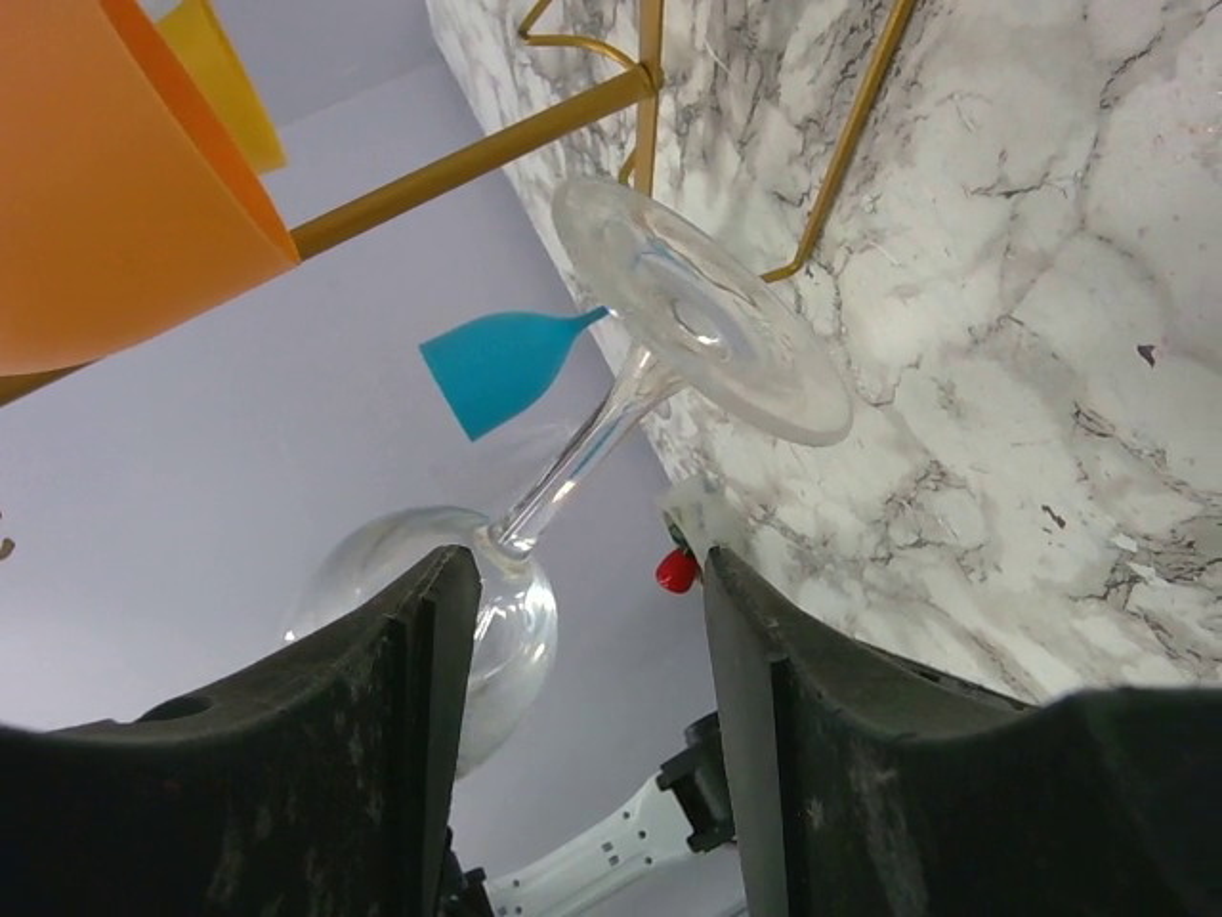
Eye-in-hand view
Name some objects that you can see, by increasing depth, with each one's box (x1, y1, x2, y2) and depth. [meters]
1. orange cup: [0, 0, 300, 374], 0.157 m
2. gold metal rack: [0, 0, 916, 407], 0.250 m
3. yellow cup: [157, 0, 286, 174], 0.304 m

